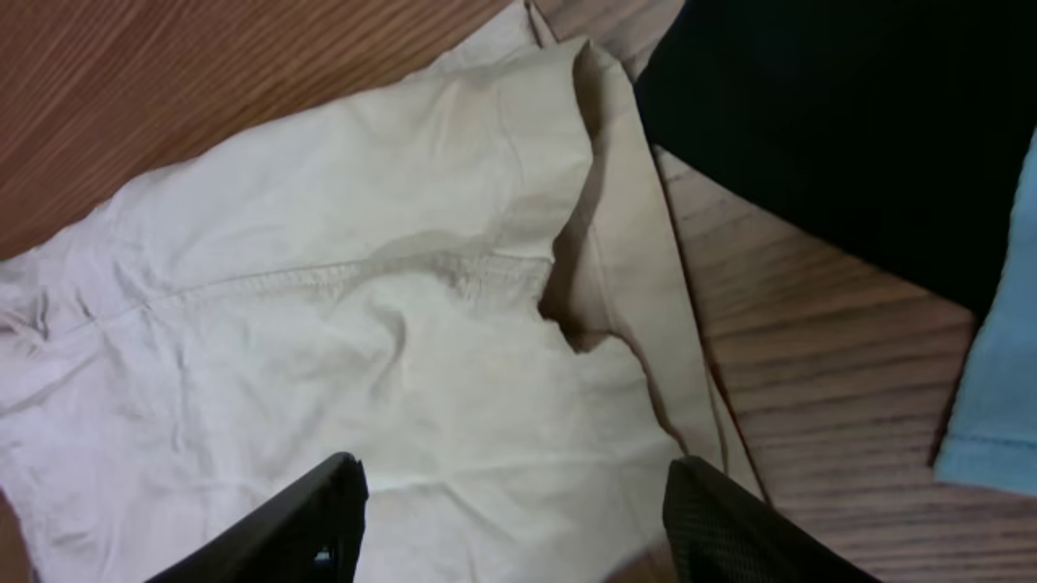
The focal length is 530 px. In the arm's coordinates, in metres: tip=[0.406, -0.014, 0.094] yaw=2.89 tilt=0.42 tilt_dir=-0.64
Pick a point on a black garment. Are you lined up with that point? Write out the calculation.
Black garment: pixel (848, 106)
Going straight down, the gripper lands at: (627, 317)
Offset right in the image ≈ 0.058 m
Offset up in the image ≈ 0.070 m
Image right, in the arm's axes = (cos(yaw), sin(yaw)) = (cos(2.89), sin(2.89)) = (-0.969, 0.249)
Image up, in the arm's axes = (-sin(yaw), cos(yaw)) = (-0.249, -0.969)
Move = offset right × image right + offset up × image up = 0.058 × (-0.969, 0.249) + 0.070 × (-0.249, -0.969) = (-0.074, -0.053) m
New position = tip + move = (0.406, -0.014) + (-0.074, -0.053) = (0.332, -0.067) m
Distance to move = √((-0.074)² + (-0.053)²) = 0.091 m
Lined up (within 0.02 m)? 0.091 ≥ 0.02, so no
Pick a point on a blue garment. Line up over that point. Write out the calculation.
Blue garment: pixel (989, 452)
Going straight down, the gripper lands at: (627, 317)
Offset right in the image ≈ 0.107 m
Offset up in the image ≈ -0.026 m
Image right, in the arm's axes = (cos(yaw), sin(yaw)) = (cos(2.89), sin(2.89)) = (-0.969, 0.249)
Image up, in the arm's axes = (-sin(yaw), cos(yaw)) = (-0.249, -0.969)
Move = offset right × image right + offset up × image up = 0.107 × (-0.969, 0.249) + (-0.026) × (-0.249, -0.969) = (-0.097, 0.052) m
New position = tip + move = (0.406, -0.014) + (-0.097, 0.052) = (0.309, 0.038) m
Distance to move = √((-0.097)² + 0.052²) = 0.110 m
Lined up before moving (within 0.02 m)? 0.110 ≥ 0.02, so no
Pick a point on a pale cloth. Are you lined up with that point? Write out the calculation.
Pale cloth: pixel (276, 316)
Going straight down, the gripper lands at: (627, 317)
Offset right in the image ≈ -0.156 m
Offset up in the image ≈ -0.018 m
Image right, in the arm's axes = (cos(yaw), sin(yaw)) = (cos(2.89), sin(2.89)) = (-0.969, 0.249)
Image up, in the arm's axes = (-sin(yaw), cos(yaw)) = (-0.249, -0.969)
Move = offset right × image right + offset up × image up = -0.156 × (-0.969, 0.249) + (-0.018) × (-0.249, -0.969) = (0.156, -0.021) m
New position = tip + move = (0.406, -0.014) + (0.156, -0.021) = (0.562, -0.035) m
Distance to move = √(0.156² + (-0.021)²) = 0.157 m
Lined up (within 0.02 m)? 0.157 ≥ 0.02, so no
